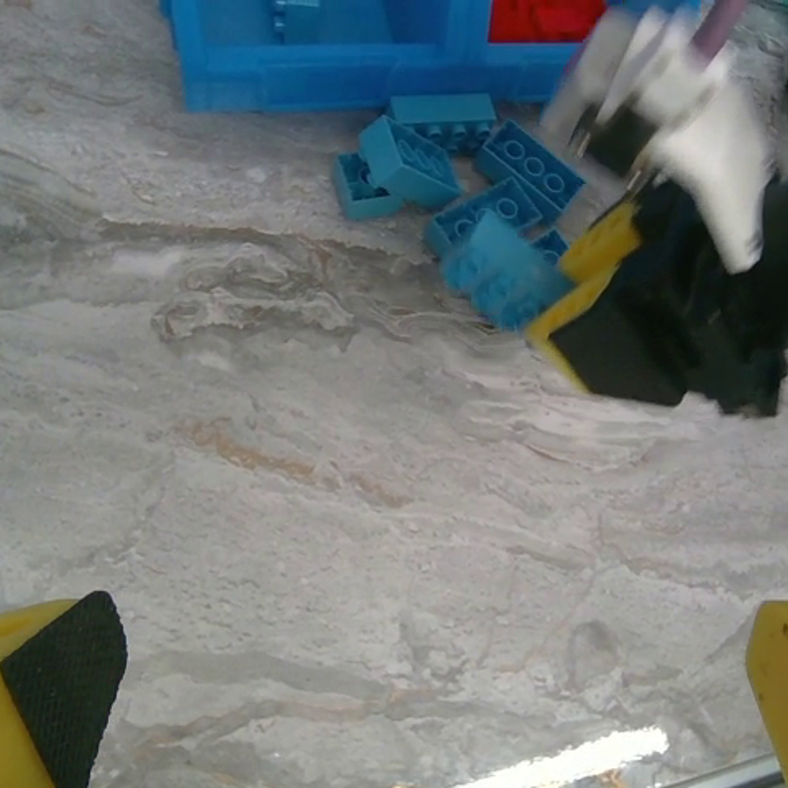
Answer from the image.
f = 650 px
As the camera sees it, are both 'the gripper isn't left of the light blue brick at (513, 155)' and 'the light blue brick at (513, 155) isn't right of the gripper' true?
no
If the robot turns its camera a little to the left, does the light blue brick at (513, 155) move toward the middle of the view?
no
